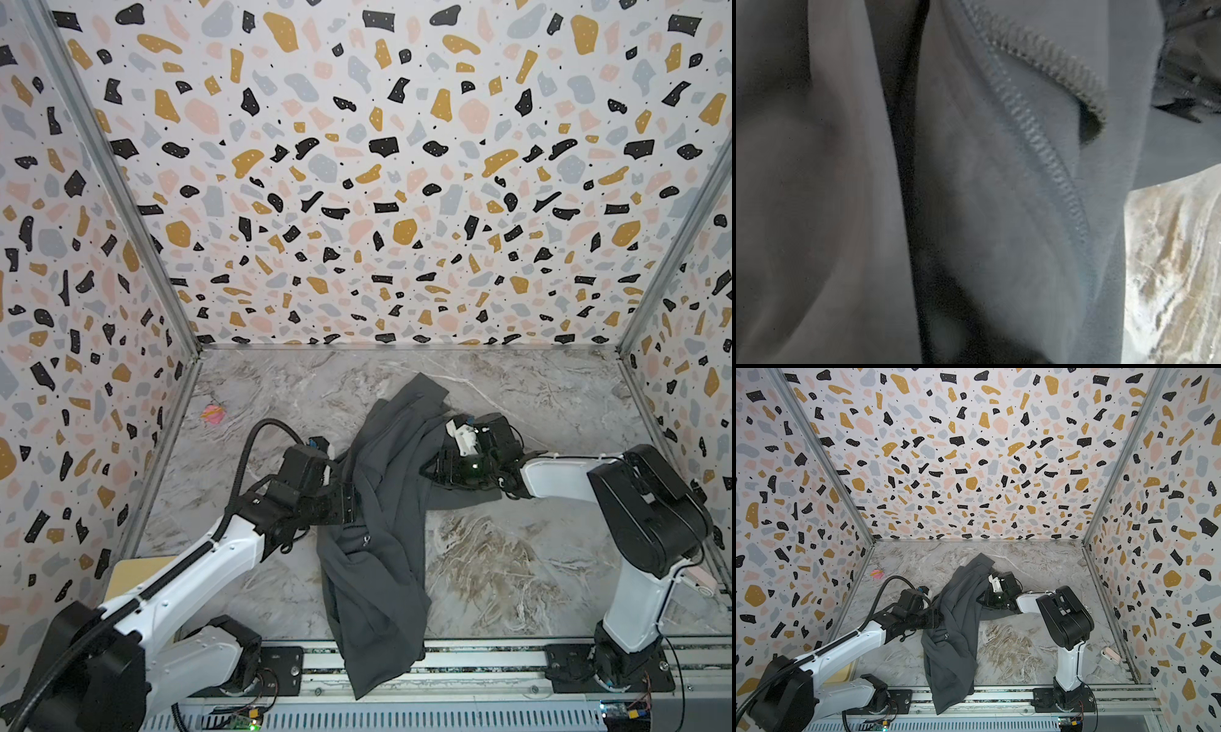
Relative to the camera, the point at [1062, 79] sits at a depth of 12.2 centimetres.
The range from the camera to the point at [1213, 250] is 31.4 centimetres.
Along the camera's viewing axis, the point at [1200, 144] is 27.2 centimetres out.
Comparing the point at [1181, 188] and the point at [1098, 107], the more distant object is the point at [1181, 188].
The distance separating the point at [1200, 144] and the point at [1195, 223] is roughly 5.6 centimetres.
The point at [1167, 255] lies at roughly 29.1 centimetres from the camera.
